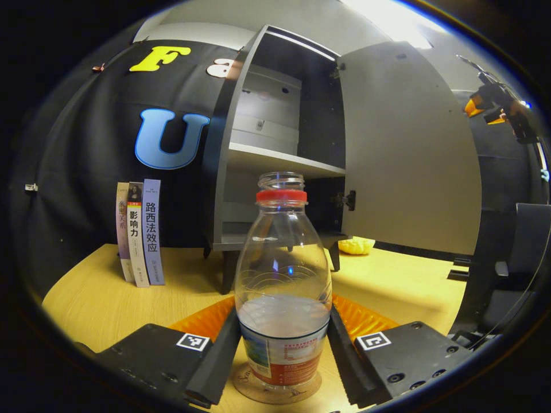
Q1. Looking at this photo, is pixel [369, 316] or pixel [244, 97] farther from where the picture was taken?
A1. pixel [244, 97]

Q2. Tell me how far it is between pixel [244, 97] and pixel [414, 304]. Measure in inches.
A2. 37.9 inches

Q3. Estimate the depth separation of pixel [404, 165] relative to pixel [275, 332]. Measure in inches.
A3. 10.1 inches

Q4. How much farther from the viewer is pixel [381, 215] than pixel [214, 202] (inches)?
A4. 3.4 inches

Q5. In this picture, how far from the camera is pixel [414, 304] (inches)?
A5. 10.9 inches

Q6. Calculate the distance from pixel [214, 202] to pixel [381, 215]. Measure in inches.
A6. 14.9 inches

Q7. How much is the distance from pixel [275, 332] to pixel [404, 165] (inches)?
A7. 17.4 inches

